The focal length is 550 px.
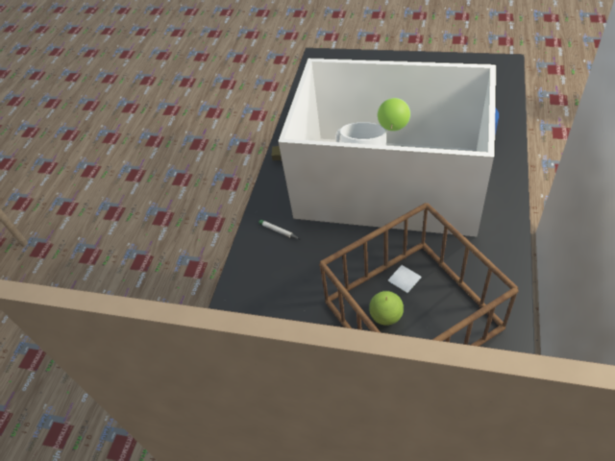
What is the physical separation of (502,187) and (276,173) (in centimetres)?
49.9

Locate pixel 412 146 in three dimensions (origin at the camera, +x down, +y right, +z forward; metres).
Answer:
(-0.195, 0.244, 1.286)

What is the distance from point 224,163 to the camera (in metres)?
2.409

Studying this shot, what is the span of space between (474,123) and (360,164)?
339mm

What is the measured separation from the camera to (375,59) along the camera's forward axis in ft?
4.993

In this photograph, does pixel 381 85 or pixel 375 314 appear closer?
pixel 375 314

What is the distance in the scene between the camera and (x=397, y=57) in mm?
1517

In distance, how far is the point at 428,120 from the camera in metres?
1.225

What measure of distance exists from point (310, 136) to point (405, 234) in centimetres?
34.1

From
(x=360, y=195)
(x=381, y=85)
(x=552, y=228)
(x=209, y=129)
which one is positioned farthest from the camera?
(x=209, y=129)

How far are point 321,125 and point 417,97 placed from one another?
23.8cm

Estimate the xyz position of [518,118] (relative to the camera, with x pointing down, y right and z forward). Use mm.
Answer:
(-265, 499, 1311)

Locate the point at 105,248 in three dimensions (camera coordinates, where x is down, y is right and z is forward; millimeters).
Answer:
(70, -794, 2177)

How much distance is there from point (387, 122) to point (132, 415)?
0.685 meters

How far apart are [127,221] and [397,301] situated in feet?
5.139

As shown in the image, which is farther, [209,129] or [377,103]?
[209,129]

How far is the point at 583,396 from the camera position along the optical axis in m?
0.437

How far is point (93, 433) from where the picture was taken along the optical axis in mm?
1707

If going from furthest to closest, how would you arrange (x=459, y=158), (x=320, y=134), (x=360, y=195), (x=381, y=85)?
(x=320, y=134)
(x=381, y=85)
(x=360, y=195)
(x=459, y=158)

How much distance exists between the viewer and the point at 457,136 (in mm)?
1242

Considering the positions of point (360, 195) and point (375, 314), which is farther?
point (360, 195)

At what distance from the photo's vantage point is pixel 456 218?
1079mm

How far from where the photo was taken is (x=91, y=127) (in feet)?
8.764
